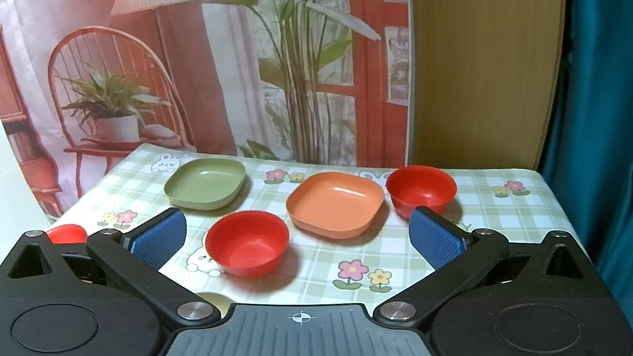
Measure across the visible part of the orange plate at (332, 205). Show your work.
Real size: about 14.3 cm
Edges: (292, 192), (374, 215)
Apparent size = sqrt((374 - 292)^2 + (215 - 192)^2) = 85 px
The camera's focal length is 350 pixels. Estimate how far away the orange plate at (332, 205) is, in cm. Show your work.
Distance = focal length * real size / apparent size = 350 * 14.3 / 85 = 58.9 cm
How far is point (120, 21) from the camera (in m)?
0.662
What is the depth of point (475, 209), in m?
0.529
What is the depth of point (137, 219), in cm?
57.2
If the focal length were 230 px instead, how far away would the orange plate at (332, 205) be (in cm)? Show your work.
Distance = focal length * real size / apparent size = 230 * 14.3 / 85 = 38.7 cm
